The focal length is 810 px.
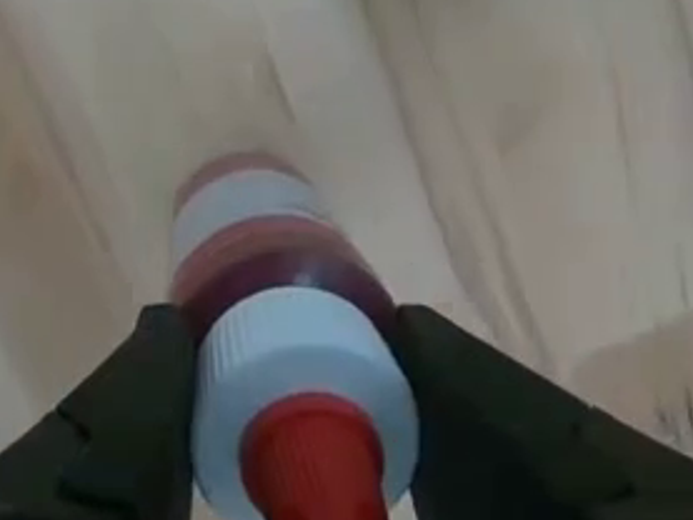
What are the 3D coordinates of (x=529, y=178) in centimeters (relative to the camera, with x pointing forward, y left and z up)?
(20.6, -4.3, 2.0)

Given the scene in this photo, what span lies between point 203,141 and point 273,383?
10.7 cm

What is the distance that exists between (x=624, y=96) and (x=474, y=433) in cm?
14.6

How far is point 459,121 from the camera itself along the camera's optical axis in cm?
19.8

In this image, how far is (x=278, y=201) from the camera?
0.455ft

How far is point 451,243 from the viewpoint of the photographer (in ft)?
0.678

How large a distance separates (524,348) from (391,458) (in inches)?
5.17

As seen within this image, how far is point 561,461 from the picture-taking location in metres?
0.070

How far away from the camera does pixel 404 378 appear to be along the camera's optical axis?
0.309 ft

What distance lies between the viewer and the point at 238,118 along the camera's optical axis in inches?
7.34

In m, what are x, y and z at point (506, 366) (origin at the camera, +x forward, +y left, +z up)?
(0.090, -0.016, -0.011)

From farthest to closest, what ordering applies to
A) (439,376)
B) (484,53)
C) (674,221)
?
(674,221), (484,53), (439,376)

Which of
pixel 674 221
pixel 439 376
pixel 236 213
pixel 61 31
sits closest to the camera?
pixel 439 376

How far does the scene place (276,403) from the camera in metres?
0.090

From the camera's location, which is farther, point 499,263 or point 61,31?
point 499,263

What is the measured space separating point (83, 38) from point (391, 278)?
0.094m

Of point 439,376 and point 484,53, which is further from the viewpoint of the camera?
point 484,53

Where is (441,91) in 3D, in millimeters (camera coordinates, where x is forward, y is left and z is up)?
(195, -22, 40)

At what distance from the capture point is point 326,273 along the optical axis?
0.109 metres

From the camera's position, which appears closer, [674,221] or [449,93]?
[449,93]

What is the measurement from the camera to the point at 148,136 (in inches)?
7.21

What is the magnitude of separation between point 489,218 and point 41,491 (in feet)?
0.526

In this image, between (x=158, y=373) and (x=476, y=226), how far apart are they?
0.135 meters
